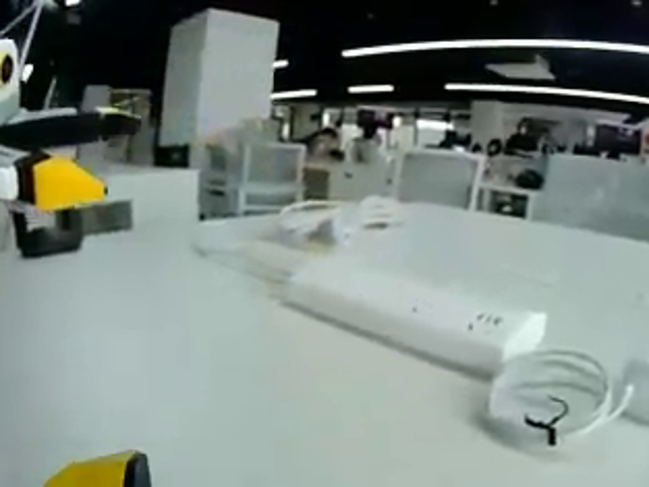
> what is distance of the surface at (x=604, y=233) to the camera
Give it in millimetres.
1108 millimetres.
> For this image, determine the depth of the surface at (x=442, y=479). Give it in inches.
6.4 inches.
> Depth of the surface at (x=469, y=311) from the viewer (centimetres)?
28.6 centimetres.
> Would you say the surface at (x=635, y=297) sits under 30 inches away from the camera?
Yep.
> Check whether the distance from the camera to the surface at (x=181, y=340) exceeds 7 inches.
Yep.
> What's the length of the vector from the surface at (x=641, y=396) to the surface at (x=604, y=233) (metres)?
1.133 metres.
